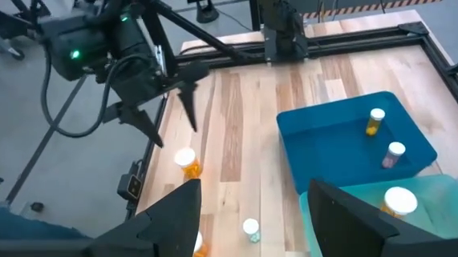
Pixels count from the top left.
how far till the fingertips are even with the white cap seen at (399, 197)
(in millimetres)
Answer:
269 mm.
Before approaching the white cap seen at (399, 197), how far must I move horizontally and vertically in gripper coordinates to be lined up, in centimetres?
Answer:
26.8 cm right, then 17.0 cm down.
